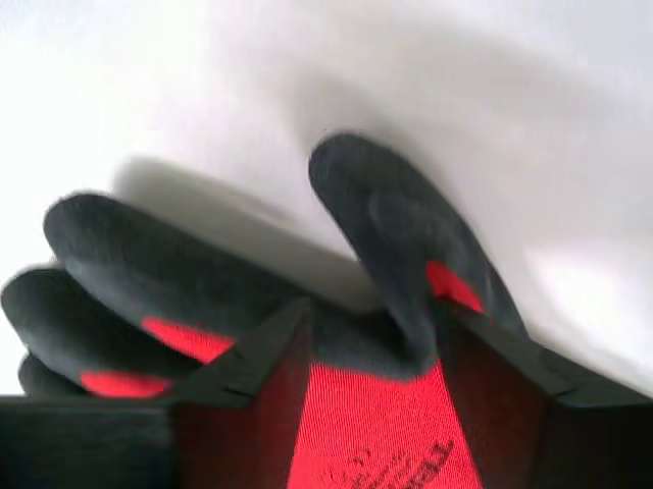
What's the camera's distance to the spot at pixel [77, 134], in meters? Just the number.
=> 0.125
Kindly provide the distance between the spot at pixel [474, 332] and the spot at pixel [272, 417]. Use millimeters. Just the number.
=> 43
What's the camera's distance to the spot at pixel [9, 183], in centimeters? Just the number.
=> 13.0
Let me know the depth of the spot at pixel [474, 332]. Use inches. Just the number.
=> 3.2
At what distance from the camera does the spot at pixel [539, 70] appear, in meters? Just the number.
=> 0.122
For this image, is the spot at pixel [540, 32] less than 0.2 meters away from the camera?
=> yes
